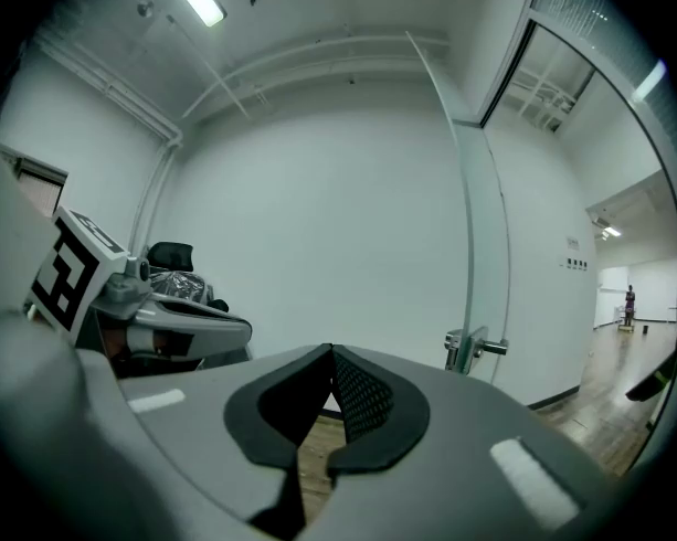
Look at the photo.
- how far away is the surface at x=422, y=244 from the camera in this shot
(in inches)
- 39.8 inches
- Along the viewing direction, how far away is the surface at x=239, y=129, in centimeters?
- 135.0 centimeters
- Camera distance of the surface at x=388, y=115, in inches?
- 43.0 inches
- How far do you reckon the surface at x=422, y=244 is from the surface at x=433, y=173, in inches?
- 21.6 inches
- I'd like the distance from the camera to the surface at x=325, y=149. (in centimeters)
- 116.0 centimeters
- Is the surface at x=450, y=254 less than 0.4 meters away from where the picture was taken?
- no
